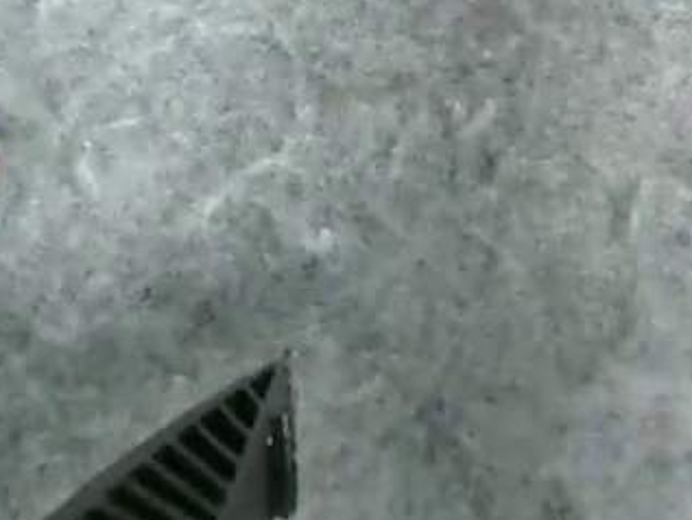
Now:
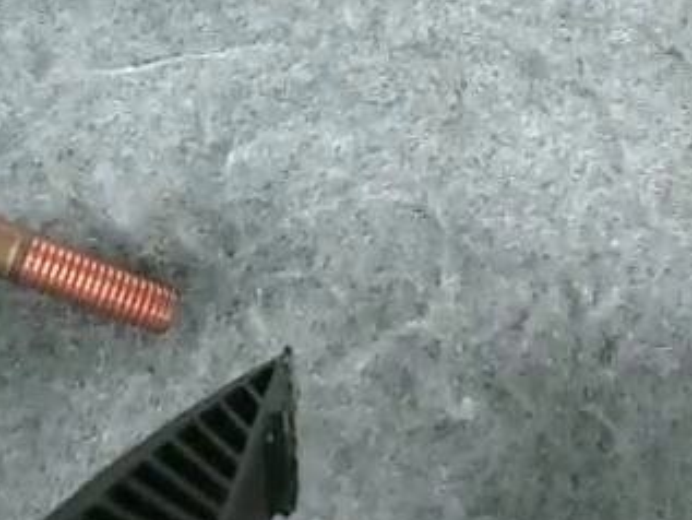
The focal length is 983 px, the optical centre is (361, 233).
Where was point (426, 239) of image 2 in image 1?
[276, 71]
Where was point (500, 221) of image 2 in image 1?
[359, 43]
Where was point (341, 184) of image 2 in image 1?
[174, 22]
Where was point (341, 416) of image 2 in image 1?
[198, 266]
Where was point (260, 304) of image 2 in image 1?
[93, 158]
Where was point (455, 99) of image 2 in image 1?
out of view
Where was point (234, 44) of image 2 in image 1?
out of view
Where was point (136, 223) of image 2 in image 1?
out of view
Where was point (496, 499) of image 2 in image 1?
[376, 333]
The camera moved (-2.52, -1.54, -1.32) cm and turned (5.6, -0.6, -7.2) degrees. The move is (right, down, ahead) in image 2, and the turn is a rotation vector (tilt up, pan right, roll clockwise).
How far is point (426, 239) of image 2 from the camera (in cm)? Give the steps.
Match in image 1: (276, 71)
Lens distortion: small
With the camera's turn undone = (276, 71) rotated by (-5.6, 0.6, 7.2) degrees = (302, 160)
Shift in x = 302 - 426 = -124 px
Pixels from centre = 302 - 361 = -59 px
Depth = (focal length × move right - pixels from centre × move ahead) / shift = (983 × (-2.52) - (-59) × (-1.32)) / (-124) = (-2477.16 - 77.88) / (-124) = -2555.04 / (-124) = 20.6 cm
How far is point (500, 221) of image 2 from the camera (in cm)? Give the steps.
Match in image 1: (359, 43)
Lens distortion: small
With the camera's turn undone = (359, 43) rotated by (-5.6, 0.6, 7.2) degrees = (387, 143)
Shift in x = 387 - 500 = -113 px
Pixels from centre = 387 - 361 = 26 px
Depth = (focal length × move right - pixels from centre × move ahead) / shift = (983 × (-2.52) - 26 × (-1.32)) / (-113) = (-2477.16 - (-34.32)) / (-113) = -2442.84 / (-113) = 21.6 cm
